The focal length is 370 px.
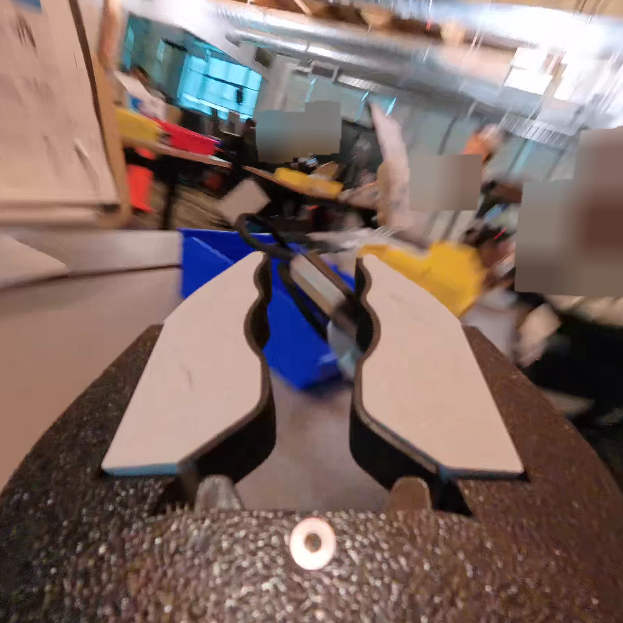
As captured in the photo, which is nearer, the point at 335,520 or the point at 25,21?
the point at 335,520

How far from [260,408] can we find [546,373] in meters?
1.22

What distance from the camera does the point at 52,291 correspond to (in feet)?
1.55

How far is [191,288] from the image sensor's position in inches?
21.24

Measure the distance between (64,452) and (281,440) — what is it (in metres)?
0.32

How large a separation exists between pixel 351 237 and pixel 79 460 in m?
1.65

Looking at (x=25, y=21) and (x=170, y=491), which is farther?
(x=25, y=21)

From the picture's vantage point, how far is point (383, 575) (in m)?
0.05

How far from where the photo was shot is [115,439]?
68mm

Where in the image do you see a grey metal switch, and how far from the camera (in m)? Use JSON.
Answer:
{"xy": [320, 290], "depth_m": 0.168}

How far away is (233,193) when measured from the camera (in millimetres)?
3655

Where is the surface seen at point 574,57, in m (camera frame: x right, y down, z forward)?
(3.009, -2.922, 4.021)

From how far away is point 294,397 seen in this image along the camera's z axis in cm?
43.5

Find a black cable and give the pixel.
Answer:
[256, 237]

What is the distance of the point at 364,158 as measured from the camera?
2.77m

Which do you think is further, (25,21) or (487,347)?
(25,21)

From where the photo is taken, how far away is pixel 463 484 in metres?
0.06

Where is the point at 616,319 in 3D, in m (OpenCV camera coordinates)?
(0.888, 0.017, 1.070)

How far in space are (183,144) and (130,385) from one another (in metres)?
2.46
